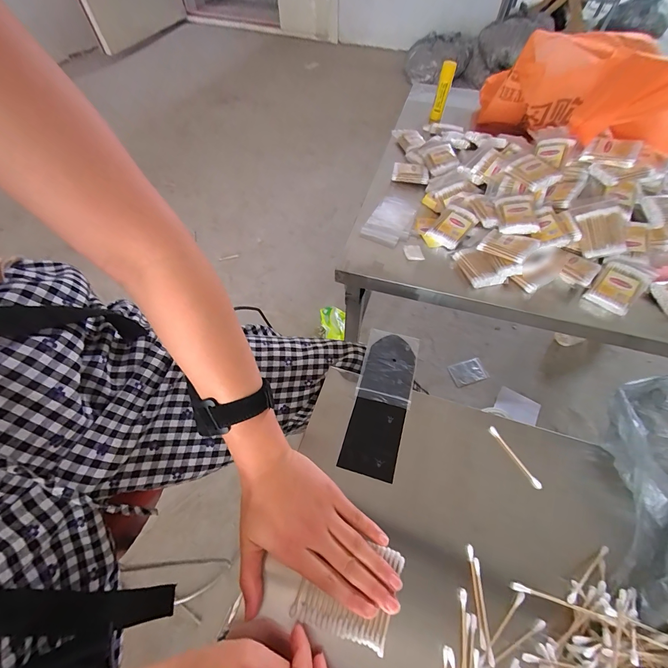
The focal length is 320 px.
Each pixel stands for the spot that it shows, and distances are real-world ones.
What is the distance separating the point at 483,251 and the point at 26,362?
0.567 metres

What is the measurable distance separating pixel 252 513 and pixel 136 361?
201mm

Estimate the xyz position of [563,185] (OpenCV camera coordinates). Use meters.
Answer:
(0.399, -0.259, 0.555)

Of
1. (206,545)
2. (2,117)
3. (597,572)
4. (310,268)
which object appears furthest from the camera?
(310,268)

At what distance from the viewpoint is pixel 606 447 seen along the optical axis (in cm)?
34.5

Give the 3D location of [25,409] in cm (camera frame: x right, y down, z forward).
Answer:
(-25.1, 6.1, 25.9)

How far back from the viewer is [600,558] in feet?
0.972

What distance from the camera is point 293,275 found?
3.882 feet

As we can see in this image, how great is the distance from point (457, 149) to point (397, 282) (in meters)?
0.399

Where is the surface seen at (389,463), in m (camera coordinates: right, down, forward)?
(0.060, 0.140, 0.346)

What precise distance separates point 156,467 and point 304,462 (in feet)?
0.508

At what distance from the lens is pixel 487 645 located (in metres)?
0.266

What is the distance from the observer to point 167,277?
0.755 feet

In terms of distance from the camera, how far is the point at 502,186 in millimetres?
554

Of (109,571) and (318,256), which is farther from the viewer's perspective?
(318,256)

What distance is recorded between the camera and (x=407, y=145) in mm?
722

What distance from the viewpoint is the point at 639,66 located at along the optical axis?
1.568 feet

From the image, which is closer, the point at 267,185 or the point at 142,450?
the point at 142,450

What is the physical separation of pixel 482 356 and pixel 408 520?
0.606 meters

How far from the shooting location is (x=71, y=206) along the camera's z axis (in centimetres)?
18.5

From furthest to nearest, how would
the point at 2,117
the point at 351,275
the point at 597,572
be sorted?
1. the point at 351,275
2. the point at 597,572
3. the point at 2,117

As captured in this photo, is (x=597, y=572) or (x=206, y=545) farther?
(x=206, y=545)

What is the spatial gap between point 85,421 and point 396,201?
0.599 m
